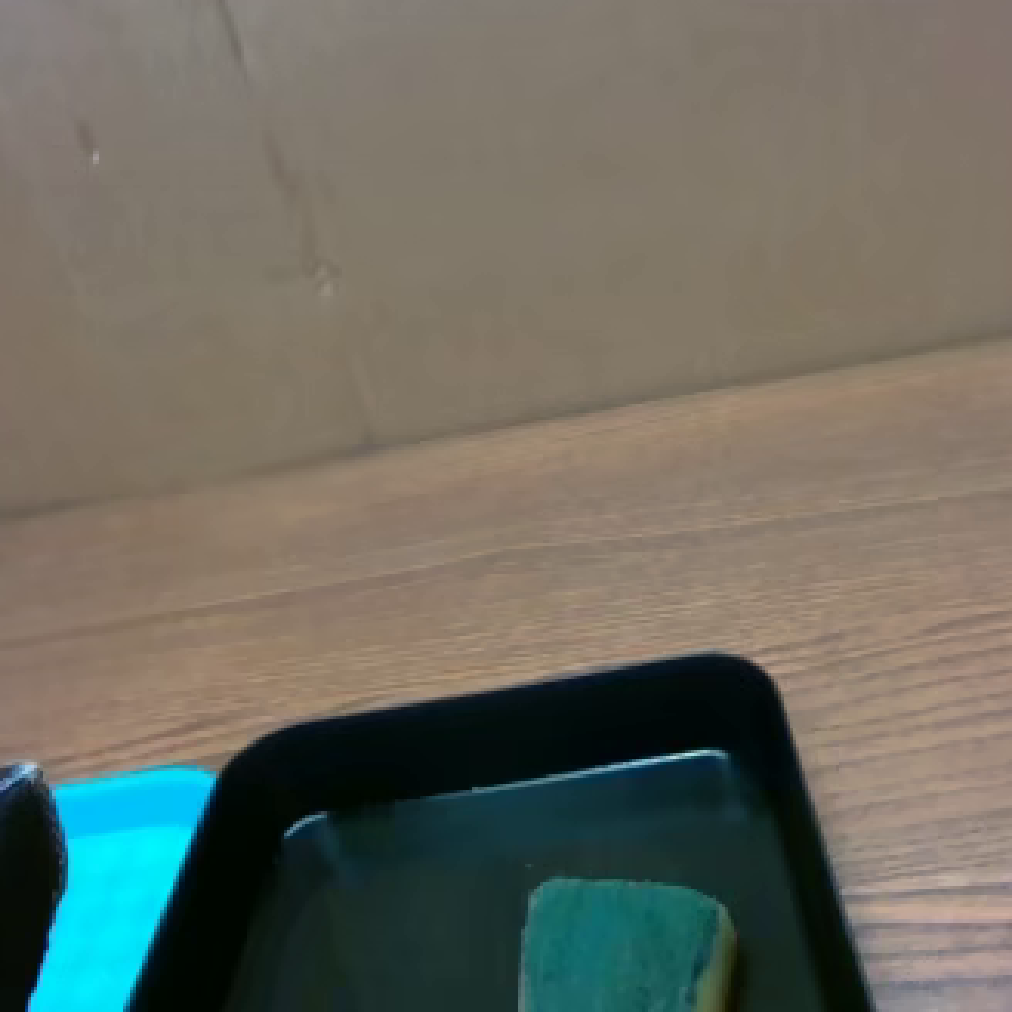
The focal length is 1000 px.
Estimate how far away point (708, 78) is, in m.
0.539
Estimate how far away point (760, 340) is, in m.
0.609
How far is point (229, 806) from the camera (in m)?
0.327
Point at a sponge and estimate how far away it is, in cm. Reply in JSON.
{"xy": [627, 945], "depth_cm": 25.6}
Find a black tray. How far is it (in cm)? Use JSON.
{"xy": [396, 816], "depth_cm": 35.1}
